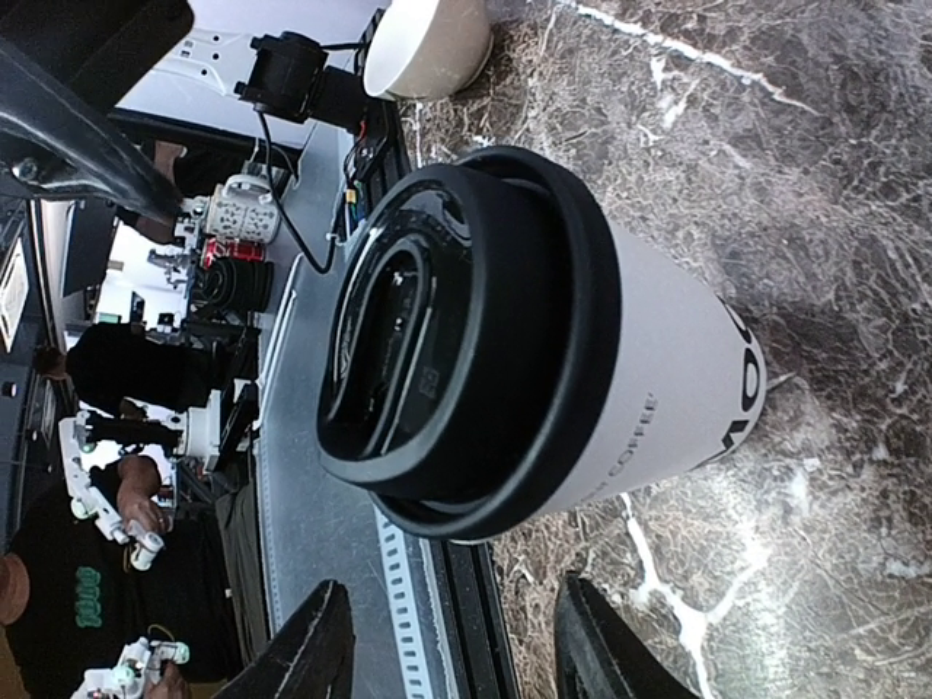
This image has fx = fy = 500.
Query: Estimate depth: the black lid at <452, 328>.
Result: Depth: 8.5 cm.
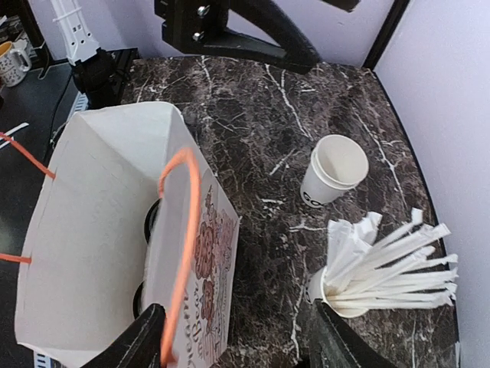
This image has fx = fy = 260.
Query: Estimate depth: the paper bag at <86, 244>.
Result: Depth: 21.5 cm.
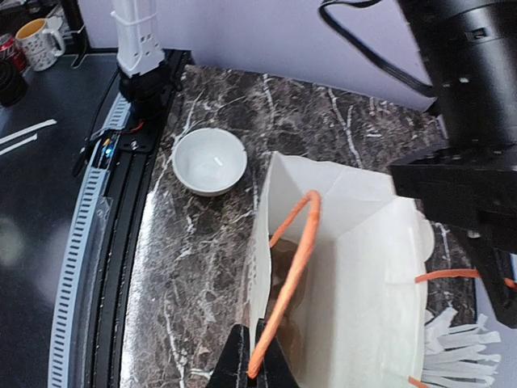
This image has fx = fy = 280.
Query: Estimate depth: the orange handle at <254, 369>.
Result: Depth: 6.7 cm.
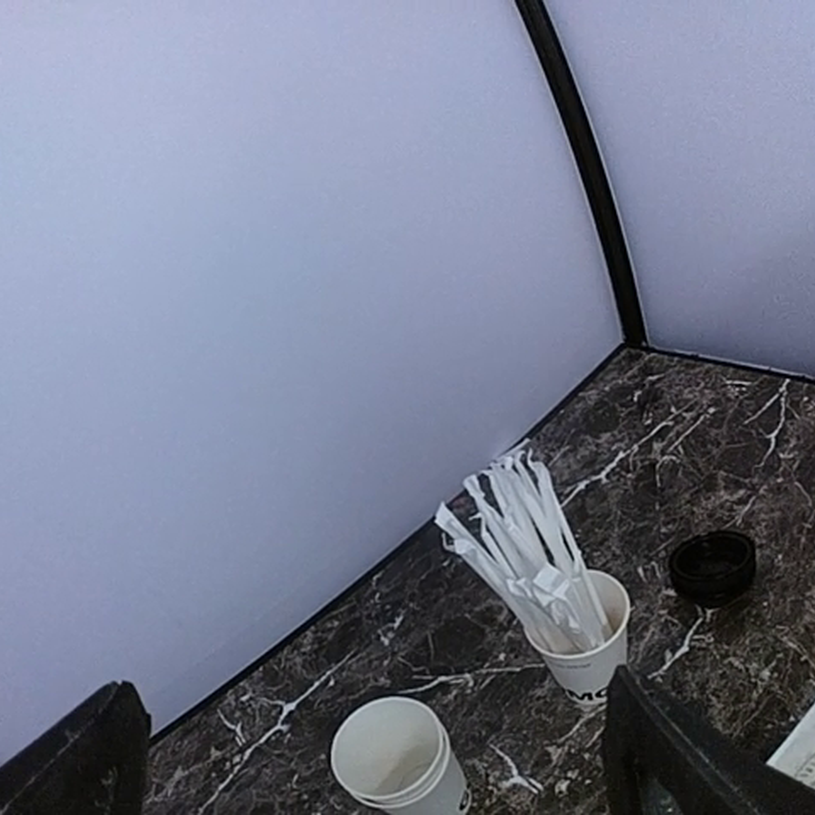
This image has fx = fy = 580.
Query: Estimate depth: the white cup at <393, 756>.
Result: Depth: 43.0 cm.
